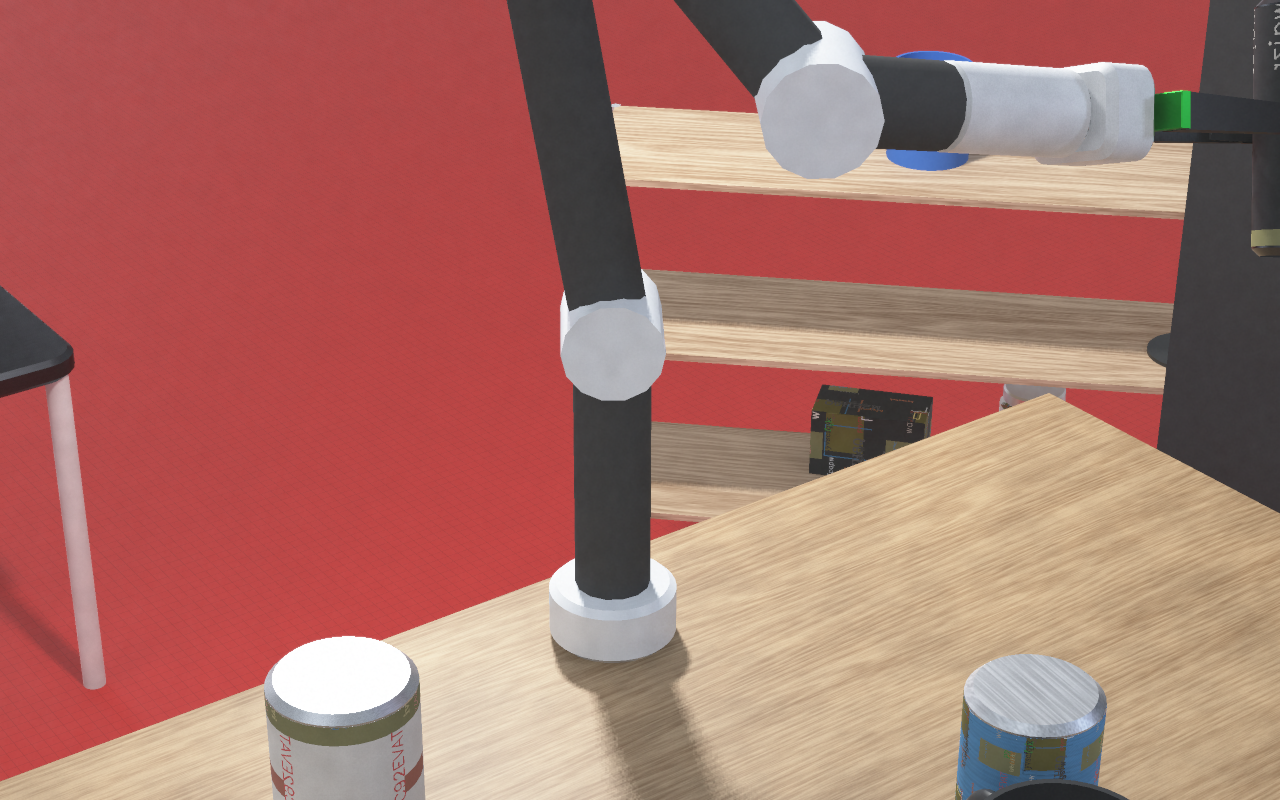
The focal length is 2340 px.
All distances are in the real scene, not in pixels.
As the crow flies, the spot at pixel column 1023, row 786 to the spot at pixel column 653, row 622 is 1.1ft.
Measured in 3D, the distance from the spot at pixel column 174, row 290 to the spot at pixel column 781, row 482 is 5.6ft.
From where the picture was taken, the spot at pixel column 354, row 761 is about 3.6ft away.
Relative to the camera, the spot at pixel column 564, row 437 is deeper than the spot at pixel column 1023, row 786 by 8.1ft.
